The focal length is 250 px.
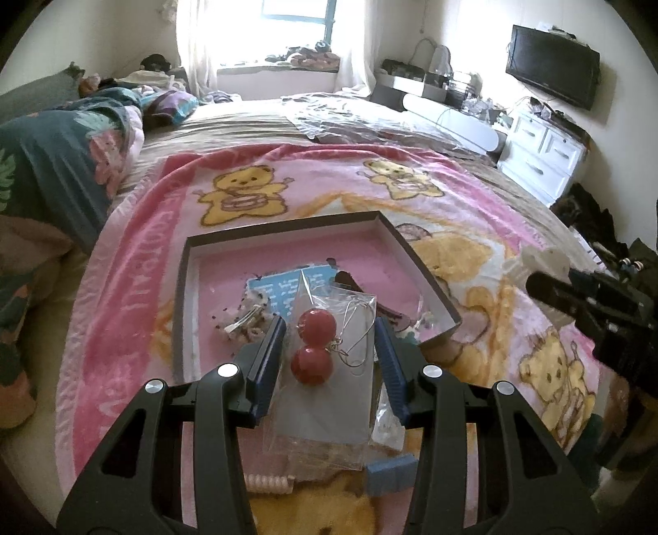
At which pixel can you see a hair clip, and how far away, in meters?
(242, 323), 0.238 meters

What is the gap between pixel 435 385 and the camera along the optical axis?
6.7 centimetres

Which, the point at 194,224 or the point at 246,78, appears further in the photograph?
the point at 246,78

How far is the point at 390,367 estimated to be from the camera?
0.283ft

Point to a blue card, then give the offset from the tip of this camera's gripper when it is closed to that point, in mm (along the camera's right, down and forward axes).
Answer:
[283,288], offset (-55, -3, 181)

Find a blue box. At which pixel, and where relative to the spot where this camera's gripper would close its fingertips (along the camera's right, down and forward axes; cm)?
(390, 473), offset (4.9, 13.1, 1.3)

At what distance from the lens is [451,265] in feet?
1.253

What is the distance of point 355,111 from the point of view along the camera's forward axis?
3.877ft

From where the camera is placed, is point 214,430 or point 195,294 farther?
point 195,294

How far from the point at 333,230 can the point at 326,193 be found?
0.137 metres

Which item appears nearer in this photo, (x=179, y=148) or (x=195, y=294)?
(x=195, y=294)

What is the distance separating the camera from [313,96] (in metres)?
1.424

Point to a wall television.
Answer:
(551, 78)

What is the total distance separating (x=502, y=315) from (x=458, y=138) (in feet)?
5.888

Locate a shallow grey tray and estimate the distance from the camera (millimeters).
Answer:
(356, 252), 375 millimeters

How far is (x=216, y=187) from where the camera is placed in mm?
481

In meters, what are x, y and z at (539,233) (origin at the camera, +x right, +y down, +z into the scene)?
(0.578, -0.080, 0.514)

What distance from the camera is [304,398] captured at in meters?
0.092

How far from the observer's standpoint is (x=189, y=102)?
39.28 inches

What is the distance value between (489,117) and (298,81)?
75.89 inches

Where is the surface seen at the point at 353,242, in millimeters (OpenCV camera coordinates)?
(38, -31, 391)

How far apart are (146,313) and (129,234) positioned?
19.3 centimetres
